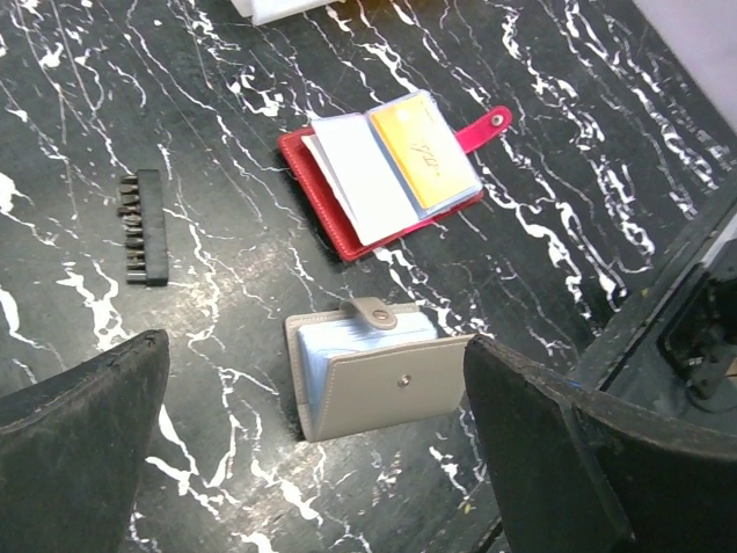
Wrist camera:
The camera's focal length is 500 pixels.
the orange-gold credit card seen at (408, 121) size along longest axis: 8.8 centimeters
distance from camera to the orange-gold credit card seen at (408, 121): 39.4 centimeters
estimated depth of the red leather booklet-style card holder seen at (489, 126): 43.4 centimeters
